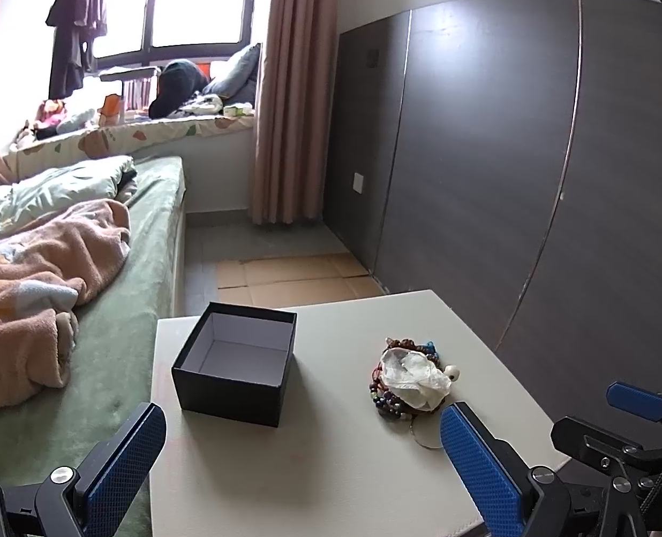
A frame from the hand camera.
- depth of pixel (x=203, y=399) (inches): 10.7
- pixel (x=293, y=123) camera distance (inches): 61.7
- pixel (x=310, y=190) camera range (inches): 71.7
- 3D distance between pixel (x=310, y=190) and pixel (x=293, y=123) (inches): 15.9
- pixel (x=532, y=148) depth estimate (inches): 25.7
- pixel (x=469, y=56) range from camera (inches): 30.4
- more remote of pixel (x=415, y=358) and pixel (x=180, y=186): pixel (x=180, y=186)
